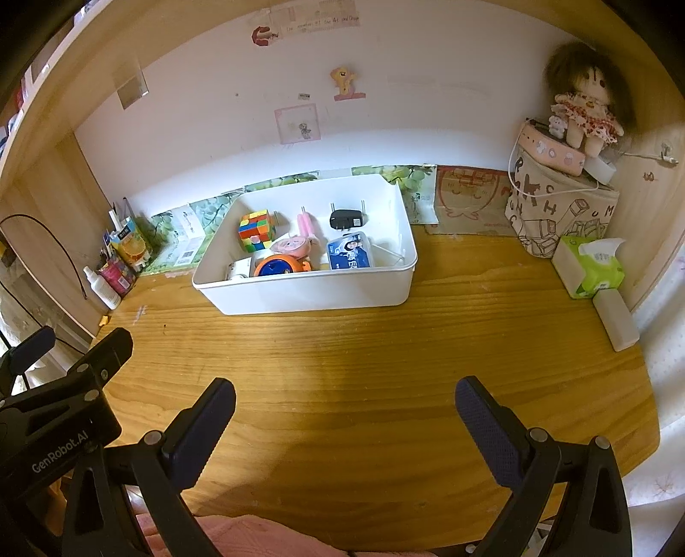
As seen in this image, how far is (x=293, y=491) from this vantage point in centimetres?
23.4

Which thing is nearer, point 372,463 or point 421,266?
point 372,463

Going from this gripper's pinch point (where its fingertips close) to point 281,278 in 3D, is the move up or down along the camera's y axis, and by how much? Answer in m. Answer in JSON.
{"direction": "up", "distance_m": 0.066}

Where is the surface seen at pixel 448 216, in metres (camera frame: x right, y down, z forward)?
(0.197, -0.169, 0.471)

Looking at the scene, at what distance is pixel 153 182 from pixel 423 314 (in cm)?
61.3

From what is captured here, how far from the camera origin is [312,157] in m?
0.417

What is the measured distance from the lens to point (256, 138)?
0.382 m

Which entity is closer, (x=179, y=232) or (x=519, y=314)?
(x=519, y=314)

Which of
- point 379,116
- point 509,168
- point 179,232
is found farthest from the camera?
point 179,232

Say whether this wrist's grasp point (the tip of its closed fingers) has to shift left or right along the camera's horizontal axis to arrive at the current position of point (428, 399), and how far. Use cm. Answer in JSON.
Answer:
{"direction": "right", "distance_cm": 9.3}

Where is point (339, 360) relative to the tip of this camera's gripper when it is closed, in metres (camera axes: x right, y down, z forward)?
(-0.010, 0.037, 0.198)

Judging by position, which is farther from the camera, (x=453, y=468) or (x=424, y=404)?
(x=424, y=404)

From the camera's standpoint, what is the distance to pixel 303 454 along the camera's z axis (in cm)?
26.0

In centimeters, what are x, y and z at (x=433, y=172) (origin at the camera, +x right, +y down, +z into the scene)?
(15.7, -23.6, 42.0)

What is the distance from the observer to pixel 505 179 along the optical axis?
0.413 metres

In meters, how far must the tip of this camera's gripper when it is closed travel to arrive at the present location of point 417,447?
0.186

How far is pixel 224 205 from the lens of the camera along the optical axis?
1.616 feet

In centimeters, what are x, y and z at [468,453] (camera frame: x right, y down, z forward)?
(13.3, 16.5, 23.4)

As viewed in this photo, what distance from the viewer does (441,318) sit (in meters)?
0.344

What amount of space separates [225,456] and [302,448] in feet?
0.336

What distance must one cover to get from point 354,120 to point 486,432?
1.471ft

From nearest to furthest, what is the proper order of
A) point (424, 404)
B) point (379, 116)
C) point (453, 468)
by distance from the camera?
point (453, 468)
point (424, 404)
point (379, 116)

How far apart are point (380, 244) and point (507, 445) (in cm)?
40.8

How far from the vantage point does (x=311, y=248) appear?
0.444m

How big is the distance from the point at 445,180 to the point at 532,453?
0.488m

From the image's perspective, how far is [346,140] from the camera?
1.279ft

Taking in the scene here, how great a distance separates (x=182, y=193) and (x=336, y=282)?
430 millimetres
